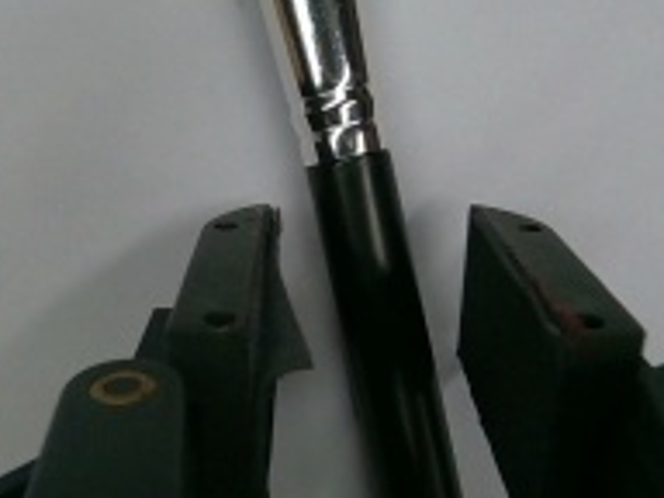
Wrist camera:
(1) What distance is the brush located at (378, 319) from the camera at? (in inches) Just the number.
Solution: 3.5
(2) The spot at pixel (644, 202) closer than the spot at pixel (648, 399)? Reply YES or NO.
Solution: NO
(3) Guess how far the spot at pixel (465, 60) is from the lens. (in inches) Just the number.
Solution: 4.4
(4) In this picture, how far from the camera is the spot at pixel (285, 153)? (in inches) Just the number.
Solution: 4.3
